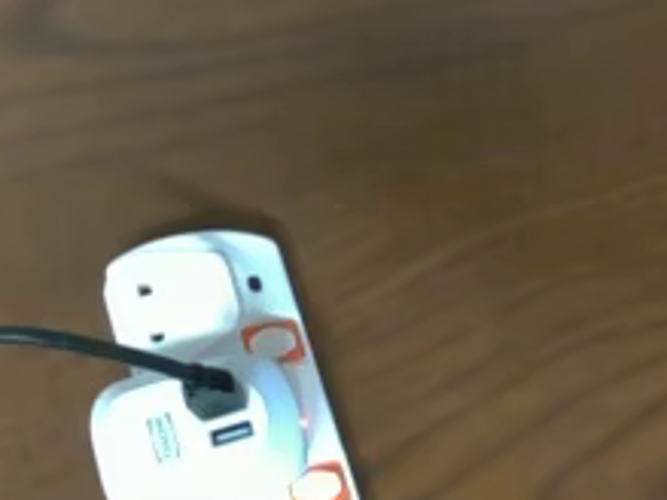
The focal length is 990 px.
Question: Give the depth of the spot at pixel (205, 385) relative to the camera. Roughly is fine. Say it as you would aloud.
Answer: three hundred eleven millimetres

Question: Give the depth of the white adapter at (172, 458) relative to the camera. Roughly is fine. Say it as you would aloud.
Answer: three hundred eleven millimetres

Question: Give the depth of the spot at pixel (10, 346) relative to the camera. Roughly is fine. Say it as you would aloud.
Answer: three hundred eighty-five millimetres

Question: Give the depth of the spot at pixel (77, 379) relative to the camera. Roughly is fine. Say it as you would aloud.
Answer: three hundred eighty millimetres

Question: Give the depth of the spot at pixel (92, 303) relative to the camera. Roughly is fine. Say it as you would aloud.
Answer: three hundred ninety-three millimetres

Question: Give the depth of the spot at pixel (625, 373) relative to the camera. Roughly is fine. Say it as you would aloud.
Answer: three hundred eighty-eight millimetres

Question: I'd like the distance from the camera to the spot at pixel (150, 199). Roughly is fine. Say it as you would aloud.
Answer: four hundred ten millimetres

